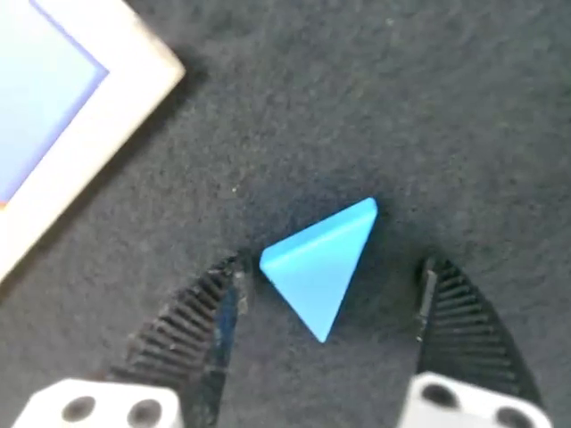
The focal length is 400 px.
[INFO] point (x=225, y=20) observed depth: 8.8 centimeters
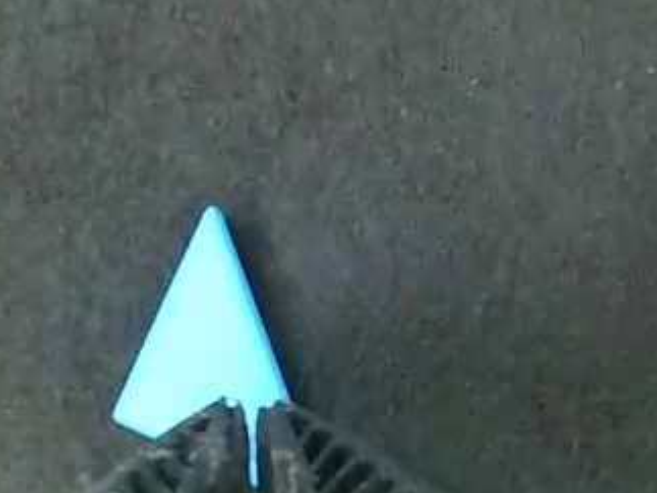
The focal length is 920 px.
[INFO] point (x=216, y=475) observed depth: 11.4 centimeters
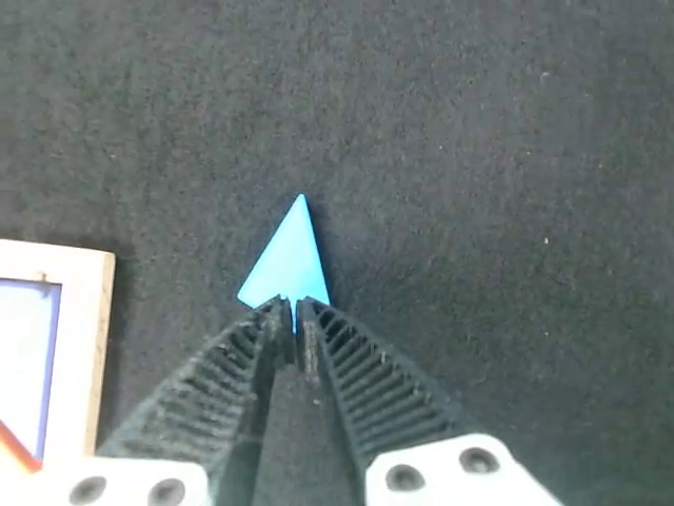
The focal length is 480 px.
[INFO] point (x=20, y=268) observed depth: 13.8 centimeters
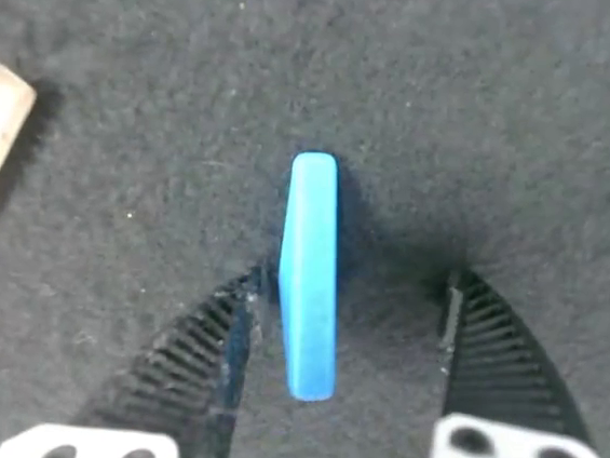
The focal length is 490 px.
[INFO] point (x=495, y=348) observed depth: 9.5 centimeters
